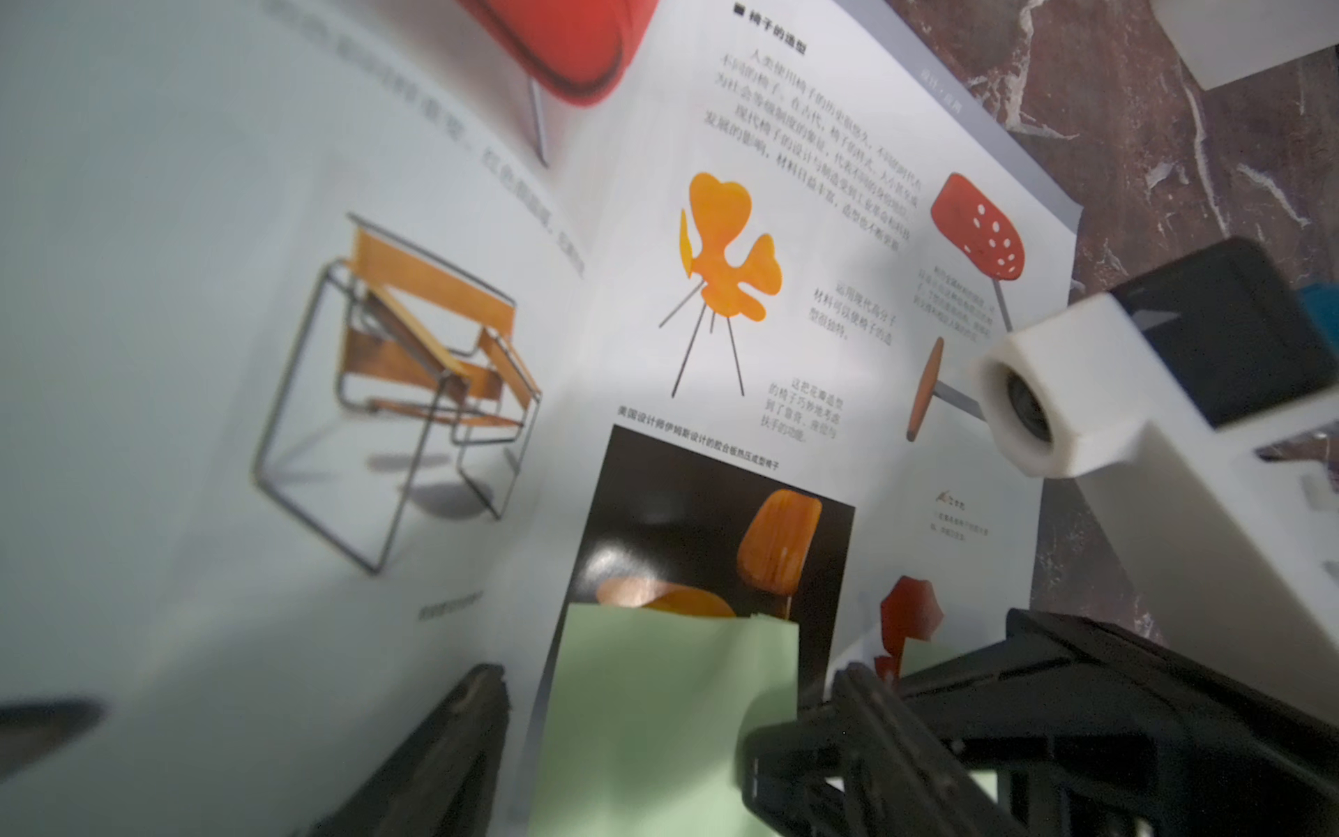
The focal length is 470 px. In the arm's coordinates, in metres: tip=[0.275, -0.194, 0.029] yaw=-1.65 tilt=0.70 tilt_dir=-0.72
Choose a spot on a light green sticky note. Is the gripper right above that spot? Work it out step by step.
Light green sticky note: pixel (666, 725)
Where the gripper would land: (640, 653)
Error right in the picture ≈ 0.005 m
Error up in the picture ≈ -0.016 m
Picture right, in the arm's axes = (cos(yaw), sin(yaw)) = (cos(-1.65), sin(-1.65)) = (-0.079, -0.997)
Picture up, in the arm's axes = (-sin(yaw), cos(yaw)) = (0.997, -0.079)
Move = error right × picture right + error up × picture up = 0.005 × (-0.079, -0.997) + (-0.016) × (0.997, -0.079) = (-0.016, -0.004) m
New position = tip + move = (0.275, -0.194) + (-0.016, -0.004) = (0.259, -0.198) m
Distance to move = √((-0.016)² + (-0.004)²) = 0.016 m
Lined up (within 0.02 m)? 0.016 < 0.02, so yes
